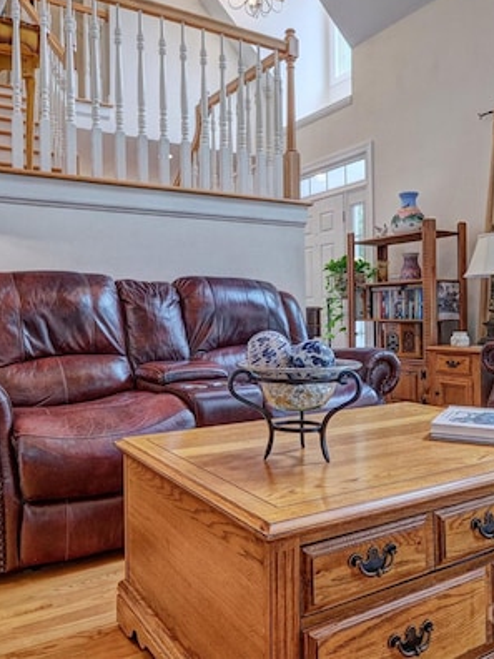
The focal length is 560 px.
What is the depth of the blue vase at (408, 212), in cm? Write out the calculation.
Edge pixels: (406, 190), (406, 233)
Real size: about 34.2 cm
Size in pixels = 233 - 190 = 43 px
Depth = focal length * real size / size in pixels = 560 * 34.2 / 43 = 445.4 cm
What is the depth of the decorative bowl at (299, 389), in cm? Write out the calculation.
Edge pixels: (237, 370), (361, 364)
Real size: about 28.2 cm
Size in pixels = sqrt((361 - 237)^2 + (370 - 364)^2) = 124 px
Depth = focal length * real size / size in pixels = 560 * 28.2 / 124 = 127.4 cm
